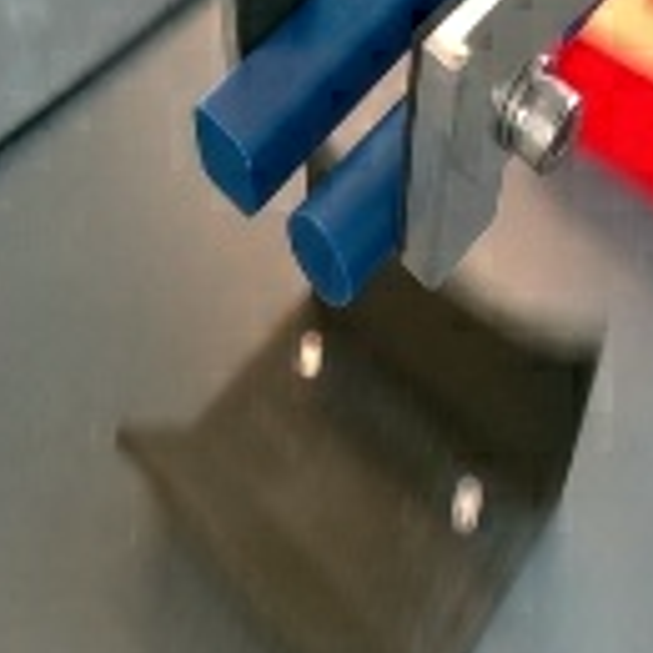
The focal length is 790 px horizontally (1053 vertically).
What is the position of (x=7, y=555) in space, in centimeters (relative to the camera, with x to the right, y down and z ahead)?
(-11.9, 6.4, 29.1)

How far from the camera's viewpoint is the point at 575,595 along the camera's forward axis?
10.79 inches

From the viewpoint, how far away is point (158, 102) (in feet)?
1.329

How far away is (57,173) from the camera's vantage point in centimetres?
38.5

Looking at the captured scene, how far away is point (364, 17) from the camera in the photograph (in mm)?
147

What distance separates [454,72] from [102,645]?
222 millimetres

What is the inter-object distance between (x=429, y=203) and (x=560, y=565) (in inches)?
7.42

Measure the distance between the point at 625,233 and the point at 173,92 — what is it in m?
0.230

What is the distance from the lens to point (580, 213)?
1.165 ft

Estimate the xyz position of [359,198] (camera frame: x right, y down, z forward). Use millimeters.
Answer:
(5, -16, 130)

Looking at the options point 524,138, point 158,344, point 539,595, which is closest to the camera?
point 524,138

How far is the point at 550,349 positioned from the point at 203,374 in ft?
0.475

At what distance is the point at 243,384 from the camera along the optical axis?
1.025 feet

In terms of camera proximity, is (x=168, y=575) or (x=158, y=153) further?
(x=158, y=153)

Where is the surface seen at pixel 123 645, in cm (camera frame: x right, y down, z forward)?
(-7.1, 8.3, 27.4)

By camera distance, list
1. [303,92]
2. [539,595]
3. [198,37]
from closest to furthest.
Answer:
1. [303,92]
2. [539,595]
3. [198,37]

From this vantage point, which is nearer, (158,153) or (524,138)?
(524,138)

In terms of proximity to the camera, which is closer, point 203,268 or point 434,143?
point 434,143

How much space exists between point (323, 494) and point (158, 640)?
6.9 cm

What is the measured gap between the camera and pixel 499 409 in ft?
0.921

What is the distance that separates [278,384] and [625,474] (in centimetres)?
13.4

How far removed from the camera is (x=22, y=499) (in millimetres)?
302

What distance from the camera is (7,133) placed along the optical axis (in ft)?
1.283
